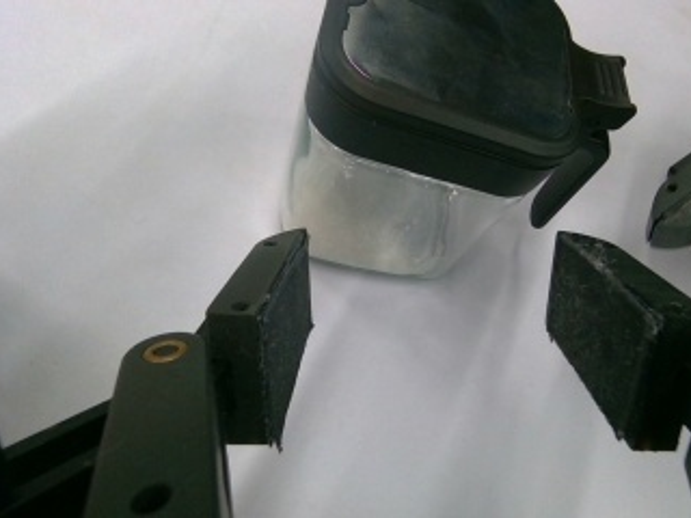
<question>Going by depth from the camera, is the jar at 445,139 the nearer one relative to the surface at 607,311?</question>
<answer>No.</answer>
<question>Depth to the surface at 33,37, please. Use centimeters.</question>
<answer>19.9 centimeters.</answer>
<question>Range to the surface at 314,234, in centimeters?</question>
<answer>16.9 centimeters.</answer>
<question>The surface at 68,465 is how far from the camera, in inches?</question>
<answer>2.6 inches.</answer>
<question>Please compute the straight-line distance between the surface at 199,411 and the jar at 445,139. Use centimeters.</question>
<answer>8.6 centimeters.</answer>
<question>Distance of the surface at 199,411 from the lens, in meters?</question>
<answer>0.061 meters.</answer>
